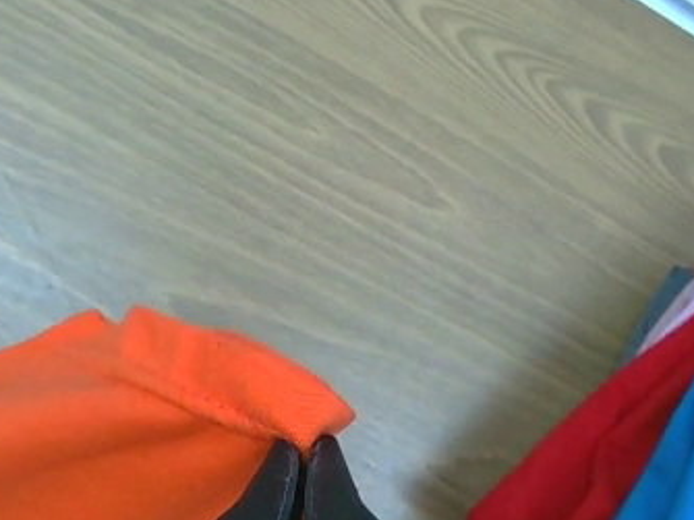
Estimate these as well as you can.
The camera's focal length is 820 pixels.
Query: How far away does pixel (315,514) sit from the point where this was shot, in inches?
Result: ~4 in.
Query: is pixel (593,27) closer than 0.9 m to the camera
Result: Yes.
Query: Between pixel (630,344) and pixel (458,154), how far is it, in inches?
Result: ~5 in.
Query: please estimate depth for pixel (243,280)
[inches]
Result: ~14 in.
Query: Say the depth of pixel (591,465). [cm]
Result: ~28 cm.
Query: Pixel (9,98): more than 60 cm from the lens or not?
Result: No.
